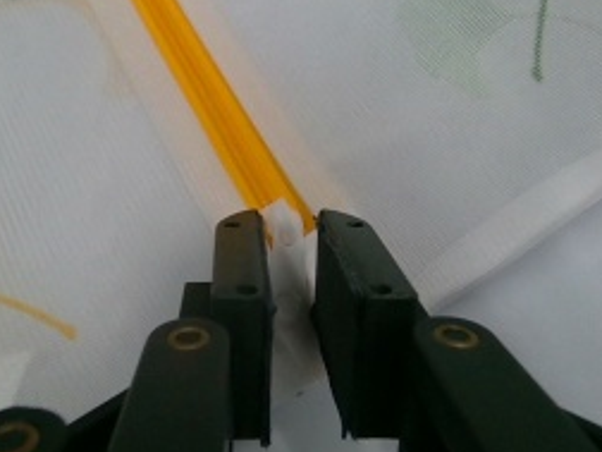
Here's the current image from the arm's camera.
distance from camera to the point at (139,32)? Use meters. 0.113m.
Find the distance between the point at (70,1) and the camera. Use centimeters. 13.0cm.
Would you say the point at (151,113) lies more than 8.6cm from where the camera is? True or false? True.
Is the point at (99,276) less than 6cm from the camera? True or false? False.
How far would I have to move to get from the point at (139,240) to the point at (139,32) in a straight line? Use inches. 1.9in.
